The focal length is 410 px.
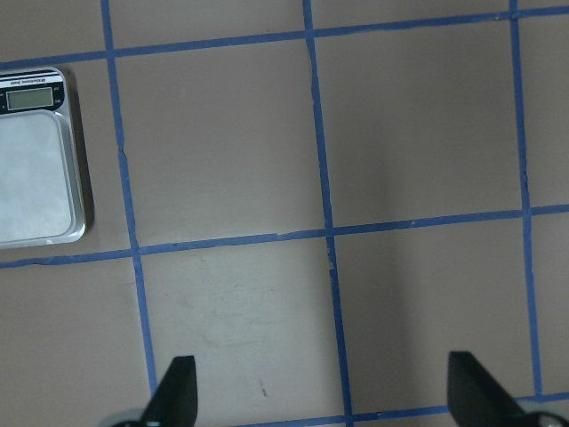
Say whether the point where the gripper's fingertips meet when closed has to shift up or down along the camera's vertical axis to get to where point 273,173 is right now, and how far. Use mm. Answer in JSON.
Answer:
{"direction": "up", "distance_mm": 108}

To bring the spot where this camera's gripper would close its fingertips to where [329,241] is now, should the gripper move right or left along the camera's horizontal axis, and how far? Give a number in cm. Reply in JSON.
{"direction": "right", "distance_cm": 4.0}

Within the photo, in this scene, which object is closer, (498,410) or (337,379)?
(498,410)

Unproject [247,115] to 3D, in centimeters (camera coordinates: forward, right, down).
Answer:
(49.8, -4.7, -12.1)

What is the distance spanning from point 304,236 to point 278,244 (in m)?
0.03

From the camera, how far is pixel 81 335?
51.6 centimetres

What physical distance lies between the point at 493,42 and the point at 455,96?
3.06 inches

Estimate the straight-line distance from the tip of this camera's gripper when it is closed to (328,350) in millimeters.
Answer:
372

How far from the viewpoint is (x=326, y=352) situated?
0.51 meters

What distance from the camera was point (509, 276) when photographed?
0.51 metres

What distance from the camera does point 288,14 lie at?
491mm

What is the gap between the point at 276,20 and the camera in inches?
19.33

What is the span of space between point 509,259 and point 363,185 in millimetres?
201

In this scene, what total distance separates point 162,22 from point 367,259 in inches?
14.87

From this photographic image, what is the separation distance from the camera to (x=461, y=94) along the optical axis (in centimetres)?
49.4

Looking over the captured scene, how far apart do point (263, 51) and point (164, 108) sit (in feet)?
0.45

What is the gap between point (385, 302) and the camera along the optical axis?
50.9cm

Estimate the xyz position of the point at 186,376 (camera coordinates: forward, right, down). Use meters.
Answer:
(0.132, -0.032, 0.052)

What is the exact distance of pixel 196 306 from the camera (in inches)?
20.17

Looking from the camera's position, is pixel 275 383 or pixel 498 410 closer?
pixel 498 410

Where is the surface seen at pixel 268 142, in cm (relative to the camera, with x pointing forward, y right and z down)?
(50.0, -2.3, -8.8)

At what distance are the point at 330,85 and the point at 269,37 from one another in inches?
3.62

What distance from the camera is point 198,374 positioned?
518mm

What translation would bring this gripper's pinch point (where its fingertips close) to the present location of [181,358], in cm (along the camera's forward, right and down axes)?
(-1.8, -4.9, -0.8)

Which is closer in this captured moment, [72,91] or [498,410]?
[498,410]
